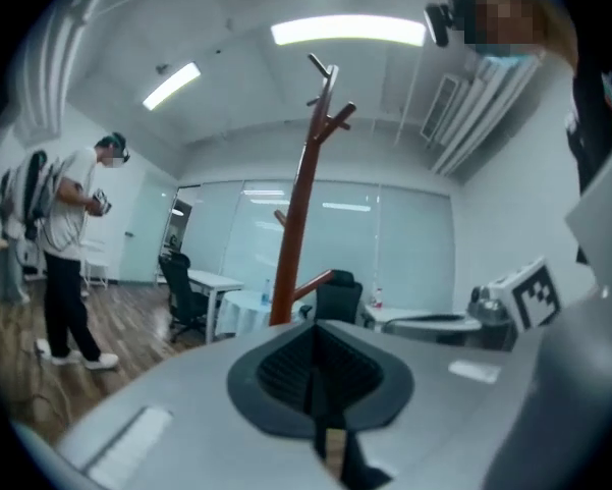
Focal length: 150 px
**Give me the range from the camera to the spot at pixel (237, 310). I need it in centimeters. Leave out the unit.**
111.5

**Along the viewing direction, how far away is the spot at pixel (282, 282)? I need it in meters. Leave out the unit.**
0.219

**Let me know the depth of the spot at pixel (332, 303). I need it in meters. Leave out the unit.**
1.592

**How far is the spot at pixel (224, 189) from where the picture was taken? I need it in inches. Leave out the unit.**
100.8

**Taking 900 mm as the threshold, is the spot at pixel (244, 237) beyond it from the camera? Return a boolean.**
true

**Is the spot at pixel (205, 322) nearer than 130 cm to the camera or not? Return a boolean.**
false

